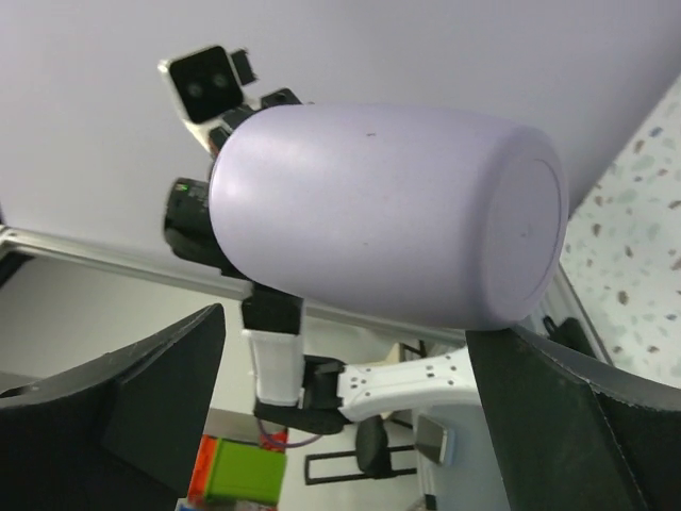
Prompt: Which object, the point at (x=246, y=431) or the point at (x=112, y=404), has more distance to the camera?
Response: the point at (x=246, y=431)

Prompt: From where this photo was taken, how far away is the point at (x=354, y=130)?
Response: 0.105 m

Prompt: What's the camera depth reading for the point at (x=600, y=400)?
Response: 0.068 m

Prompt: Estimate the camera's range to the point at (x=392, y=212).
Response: 0.090 m

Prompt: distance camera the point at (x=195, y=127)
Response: 0.279 m

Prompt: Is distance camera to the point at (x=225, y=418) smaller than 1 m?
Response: no

